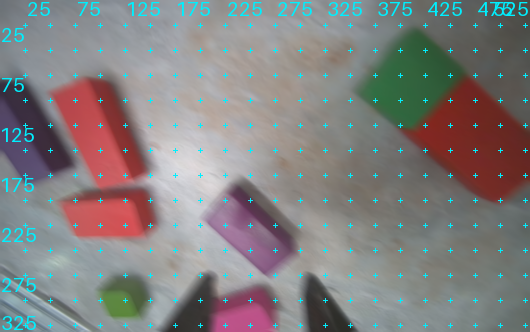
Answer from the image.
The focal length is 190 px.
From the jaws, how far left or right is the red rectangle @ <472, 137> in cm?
The off-center distance of the red rectangle @ <472, 137> from the gripper centerline is 10.5 centimetres right.
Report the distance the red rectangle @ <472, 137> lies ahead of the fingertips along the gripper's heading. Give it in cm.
The axial distance from the jaws to the red rectangle @ <472, 137> is 2.8 centimetres.
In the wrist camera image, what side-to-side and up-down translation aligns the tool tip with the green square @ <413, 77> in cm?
For a straight-on approach to the green square @ <413, 77>, shift the end effector 7.2 centimetres right and 8.6 centimetres up.
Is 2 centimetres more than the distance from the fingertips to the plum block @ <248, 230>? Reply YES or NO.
NO.
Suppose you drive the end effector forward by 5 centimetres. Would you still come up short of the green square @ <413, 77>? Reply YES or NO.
NO.
